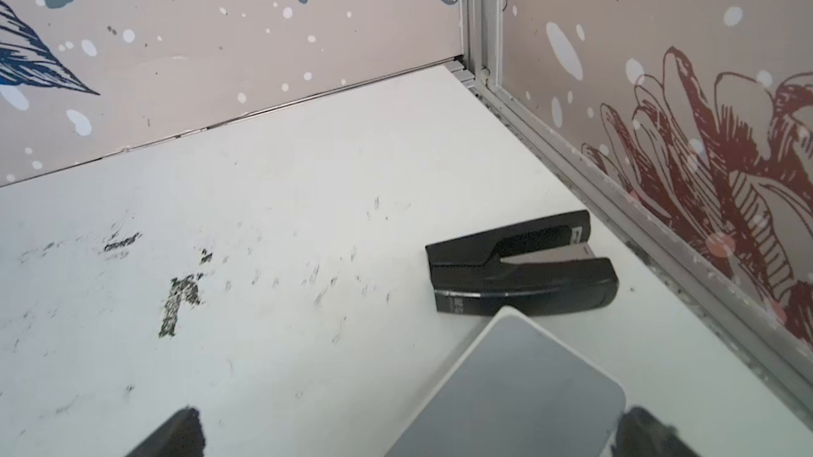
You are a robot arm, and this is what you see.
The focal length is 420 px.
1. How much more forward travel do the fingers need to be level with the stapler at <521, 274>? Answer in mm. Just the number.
124
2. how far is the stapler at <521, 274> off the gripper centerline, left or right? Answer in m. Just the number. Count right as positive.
0.059
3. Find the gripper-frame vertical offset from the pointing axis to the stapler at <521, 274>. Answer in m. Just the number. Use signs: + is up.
-0.052
